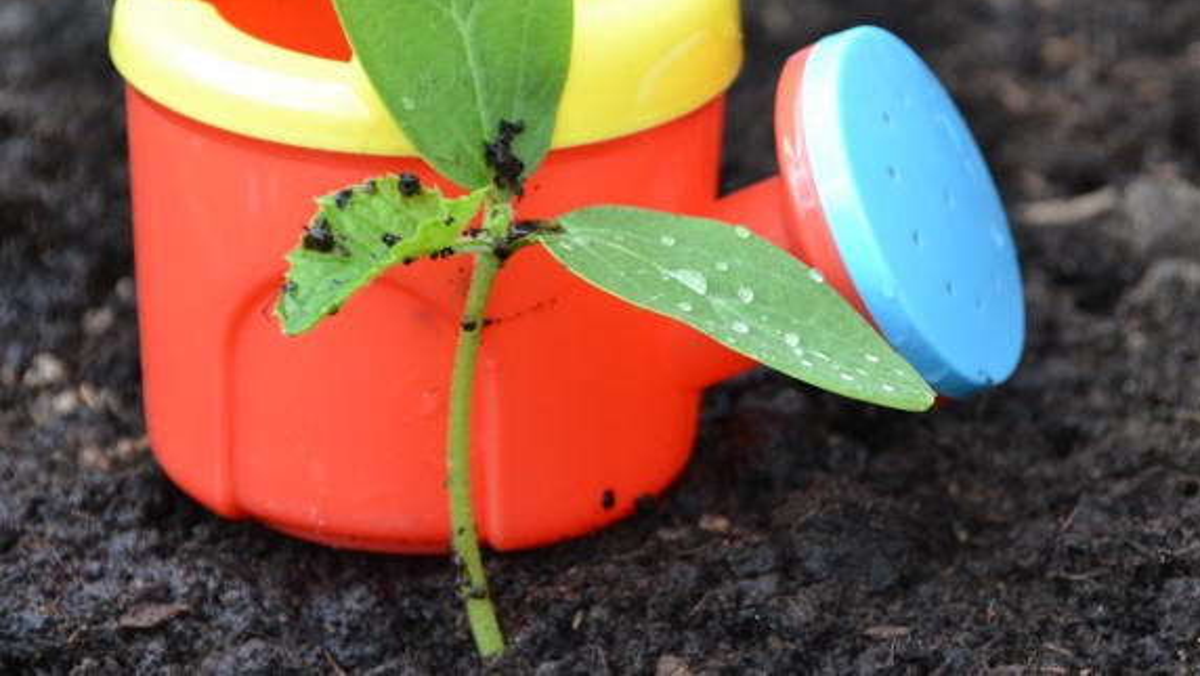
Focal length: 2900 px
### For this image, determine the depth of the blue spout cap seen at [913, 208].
Approximately 39 centimetres.

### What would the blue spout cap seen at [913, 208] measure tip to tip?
Approximately 5 centimetres.

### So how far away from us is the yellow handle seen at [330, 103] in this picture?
Approximately 37 centimetres.

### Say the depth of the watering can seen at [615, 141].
Approximately 38 centimetres.

